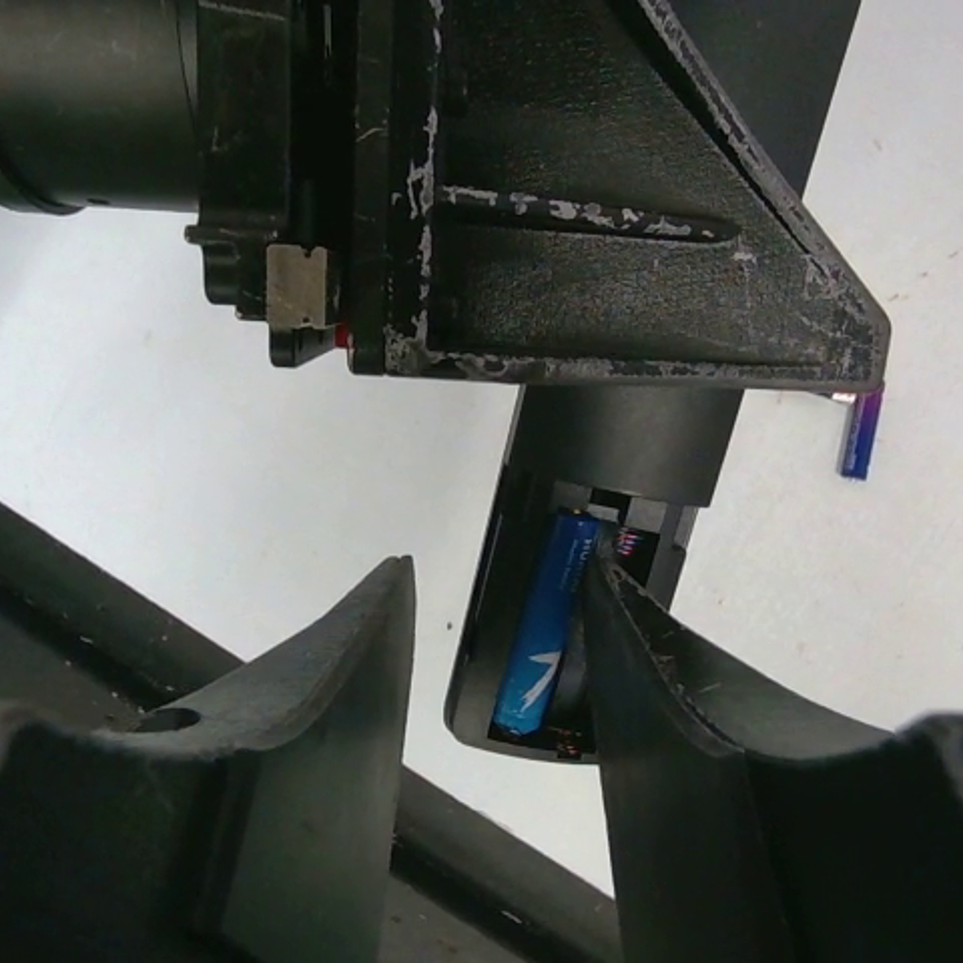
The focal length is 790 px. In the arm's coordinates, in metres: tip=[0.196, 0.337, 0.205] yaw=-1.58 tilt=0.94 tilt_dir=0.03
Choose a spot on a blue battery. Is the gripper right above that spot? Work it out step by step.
Blue battery: pixel (536, 661)
Where the gripper would land: (495, 575)
Error right in the image: about 0.008 m
Error up in the image: about -0.016 m
Image right, in the arm's axes = (cos(yaw), sin(yaw)) = (cos(-1.58), sin(-1.58)) = (-0.009, -1.000)
Image up, in the arm's axes = (-sin(yaw), cos(yaw)) = (1.000, -0.009)
Move = error right * image right + error up * image up = 0.008 * (-0.009, -1.000) + (-0.016) * (1.000, -0.009) = (-0.016, -0.008) m
Target = tip + move = (0.196, 0.337) + (-0.016, -0.008) = (0.180, 0.329) m
Length of the move = sqrt((-0.016)^2 + (-0.008)^2) = 0.018 m
Lined up (within 0.02 m)? 0.018 < 0.02, so yes
